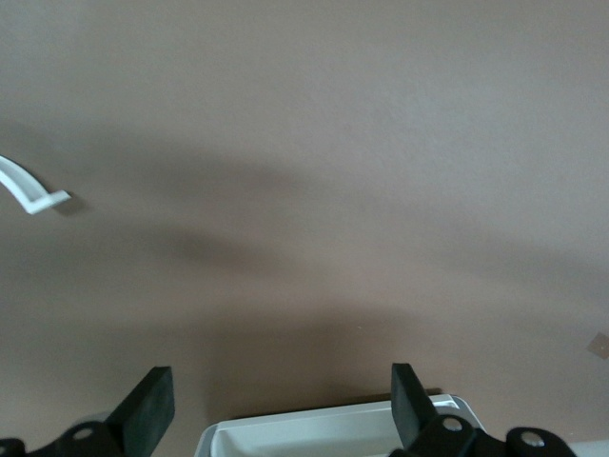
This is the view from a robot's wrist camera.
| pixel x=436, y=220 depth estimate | 35.3 centimeters |
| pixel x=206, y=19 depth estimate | 30.3 centimeters |
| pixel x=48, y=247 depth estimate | 34.3 centimeters |
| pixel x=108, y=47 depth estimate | 30.5 centimeters |
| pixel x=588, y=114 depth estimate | 33.6 centimeters |
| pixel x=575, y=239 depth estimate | 36.4 centimeters |
